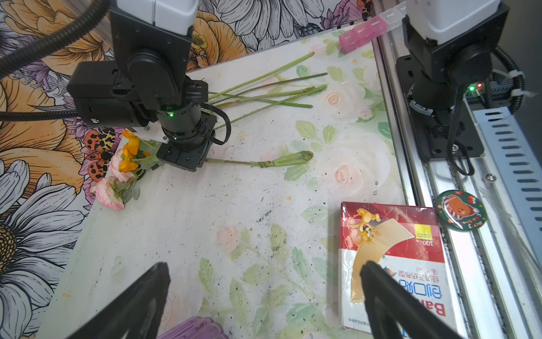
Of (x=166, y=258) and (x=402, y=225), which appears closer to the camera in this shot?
(x=402, y=225)

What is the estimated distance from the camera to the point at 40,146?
441 mm

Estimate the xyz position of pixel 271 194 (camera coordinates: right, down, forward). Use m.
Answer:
(-0.001, 0.042, 0.360)

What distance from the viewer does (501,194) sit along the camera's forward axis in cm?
25.9

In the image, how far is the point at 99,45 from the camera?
0.565m

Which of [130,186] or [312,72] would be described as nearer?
[312,72]

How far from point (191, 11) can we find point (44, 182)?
0.568 meters

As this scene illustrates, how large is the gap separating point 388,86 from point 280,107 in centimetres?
20.7

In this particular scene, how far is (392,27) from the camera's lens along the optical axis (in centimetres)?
40.9

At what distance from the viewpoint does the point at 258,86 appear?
47.8cm

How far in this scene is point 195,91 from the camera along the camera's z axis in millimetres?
231

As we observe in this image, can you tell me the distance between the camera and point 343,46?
1.385 feet

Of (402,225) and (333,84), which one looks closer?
(402,225)

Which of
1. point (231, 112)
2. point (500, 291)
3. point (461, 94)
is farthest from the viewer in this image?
point (231, 112)

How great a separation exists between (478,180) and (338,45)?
0.348m

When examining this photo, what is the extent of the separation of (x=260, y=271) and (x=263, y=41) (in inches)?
22.65

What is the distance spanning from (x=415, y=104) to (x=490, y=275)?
227 mm

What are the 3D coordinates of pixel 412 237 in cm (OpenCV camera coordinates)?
(16.2, 7.2, 23.6)

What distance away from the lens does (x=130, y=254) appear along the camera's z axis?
412 millimetres

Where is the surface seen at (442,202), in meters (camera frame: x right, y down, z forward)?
(0.226, 0.040, 0.271)

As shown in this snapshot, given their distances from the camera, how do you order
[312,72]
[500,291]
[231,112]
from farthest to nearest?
[231,112] → [312,72] → [500,291]

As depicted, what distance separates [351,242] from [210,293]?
9.34 inches

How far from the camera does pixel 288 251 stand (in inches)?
12.39
